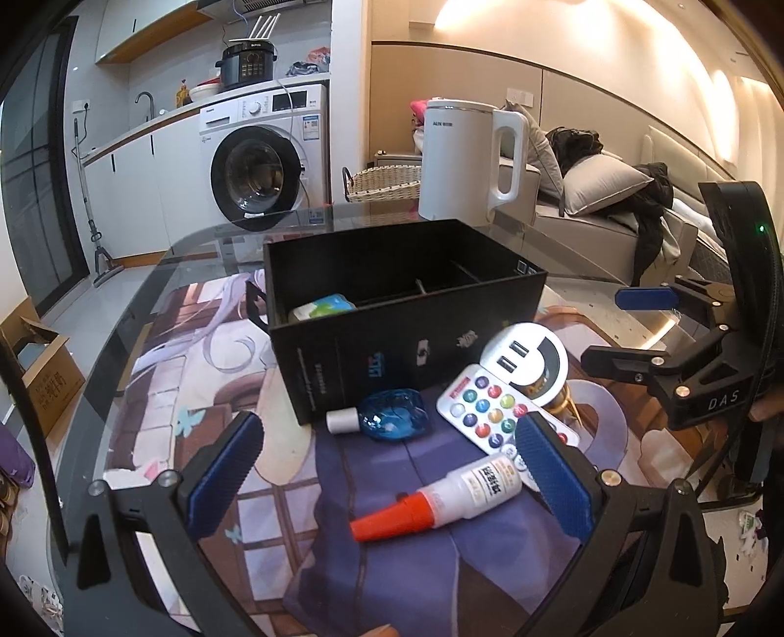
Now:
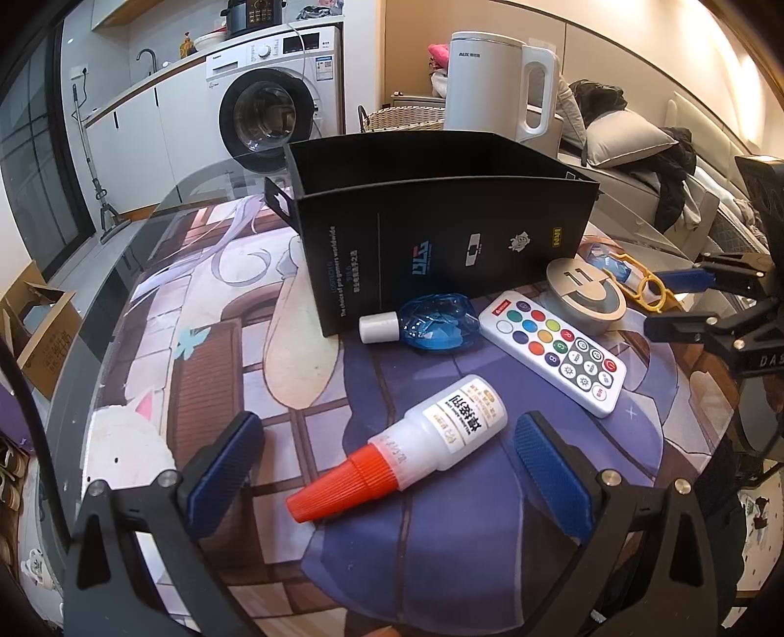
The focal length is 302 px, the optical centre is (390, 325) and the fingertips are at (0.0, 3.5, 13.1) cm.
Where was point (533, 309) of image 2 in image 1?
[491, 384]
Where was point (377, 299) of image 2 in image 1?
[341, 395]
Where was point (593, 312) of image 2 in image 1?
[545, 388]
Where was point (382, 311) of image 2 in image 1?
[345, 406]
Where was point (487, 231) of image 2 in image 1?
[434, 335]
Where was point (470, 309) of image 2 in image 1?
[419, 403]
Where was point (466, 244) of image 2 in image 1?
[416, 349]
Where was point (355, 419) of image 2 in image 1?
[324, 495]
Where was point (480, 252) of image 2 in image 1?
[429, 353]
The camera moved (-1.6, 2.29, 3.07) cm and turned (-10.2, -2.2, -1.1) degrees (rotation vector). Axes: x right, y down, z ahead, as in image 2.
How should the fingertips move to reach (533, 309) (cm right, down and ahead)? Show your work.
Match in image 1: (491, 384)
Lens distortion: too large to triangulate
Estimated depth ≈ 15.6 cm
Right of the camera ≈ 8.0 cm
Down from the camera ≈ -0.9 cm
Offset = (right, down, depth) - fingertips = (8.0, -0.9, 15.6) - (0.0, 3.5, 13.1) = (8.0, -4.4, 2.5) cm
Between the fingers? no
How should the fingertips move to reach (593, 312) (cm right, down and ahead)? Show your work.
Match in image 1: (545, 388)
Lens distortion: too large to triangulate
Estimated depth ≈ 14.1 cm
Right of the camera ≈ 11.4 cm
Down from the camera ≈ -0.7 cm
Offset = (right, down, depth) - fingertips = (11.4, -0.7, 14.1) - (0.0, 3.5, 13.1) = (11.4, -4.2, 1.0) cm
Between the fingers? no
